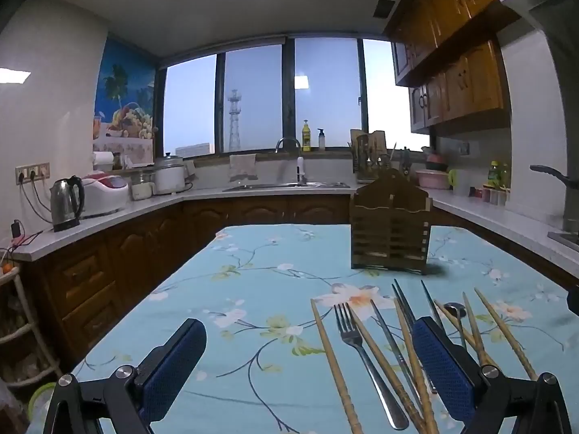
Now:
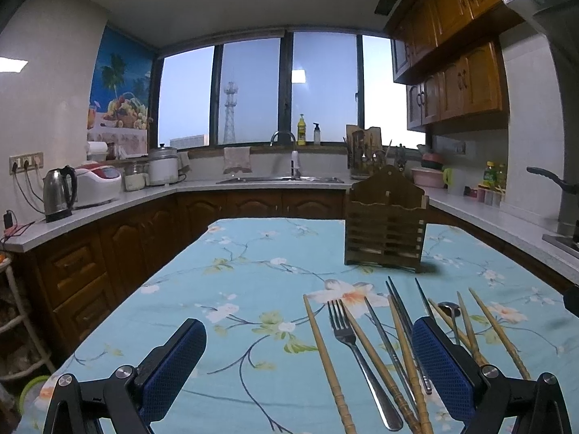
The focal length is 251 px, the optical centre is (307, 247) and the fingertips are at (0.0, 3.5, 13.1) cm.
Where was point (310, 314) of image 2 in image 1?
[317, 318]
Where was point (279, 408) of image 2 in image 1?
[286, 408]
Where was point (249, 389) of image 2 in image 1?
[257, 391]
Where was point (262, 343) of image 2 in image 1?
[270, 346]
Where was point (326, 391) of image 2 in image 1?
[332, 392]
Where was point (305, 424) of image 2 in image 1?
[311, 423]
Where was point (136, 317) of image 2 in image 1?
[144, 323]
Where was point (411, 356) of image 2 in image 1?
[416, 356]
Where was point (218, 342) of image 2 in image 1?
[226, 346]
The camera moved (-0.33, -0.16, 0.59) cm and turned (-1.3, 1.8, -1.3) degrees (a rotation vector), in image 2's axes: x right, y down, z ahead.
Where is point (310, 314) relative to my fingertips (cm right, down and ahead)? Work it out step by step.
Same point in image 1: (317, 318)
Lens distortion: small
With the camera's turn undone = (317, 318) rotated by (1.3, -1.8, 1.3) degrees = (308, 312)
Shift in x = 308 − 310 = -2 px, too small to triangulate
Depth by eye ≈ 30.3 cm
Right of the camera ≈ 0.3 cm
Down from the camera ≈ 8.3 cm
From the fingertips = (right, down, depth) − fingertips = (0.3, 8.3, 30.3) − (0.0, 3.5, 13.1) = (0.3, 4.8, 17.2) cm
Between the fingers? no
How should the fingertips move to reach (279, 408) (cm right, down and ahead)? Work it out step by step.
Same point in image 1: (286, 408)
Lens distortion: too large to triangulate
Depth by eye ≈ 17.1 cm
Right of the camera ≈ -2.3 cm
Down from the camera ≈ 13.0 cm
From the fingertips = (right, down, depth) − fingertips = (-2.3, 13.0, 17.1) − (0.0, 3.5, 13.1) = (-2.3, 9.5, 4.0) cm
Between the fingers? no
